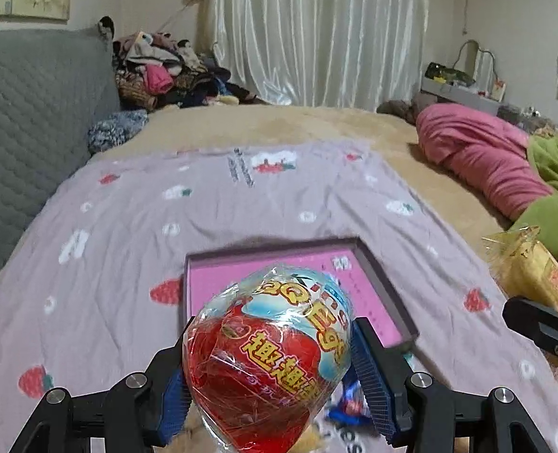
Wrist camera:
The estimated depth of the surface at <300, 322> from the camera is 0.080 metres.
The estimated distance from the surface at <215, 203> to the surface at <325, 82> is 2.311 metres.
Seen from the camera, the surface at <253, 299> lies at a depth of 0.086 metres.
The surface at <452, 260> is at a depth of 0.506 metres.
Comparing how far the surface at <325, 82> and the surface at <451, 172> are from the camera, the farther is the surface at <325, 82>.
The vector from the surface at <451, 172> to the surface at <300, 322> has a length of 1.043 metres.
From the viewpoint of this photo, the surface at <215, 203> is 0.621 metres away.
